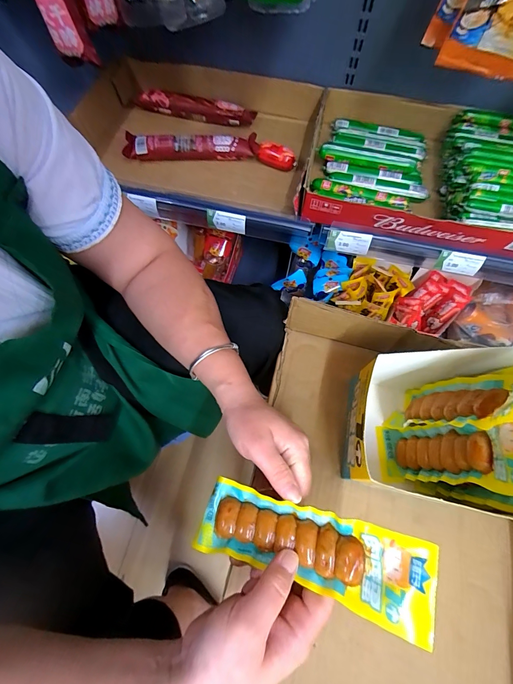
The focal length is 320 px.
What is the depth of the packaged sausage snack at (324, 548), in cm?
23.5
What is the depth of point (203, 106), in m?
0.61
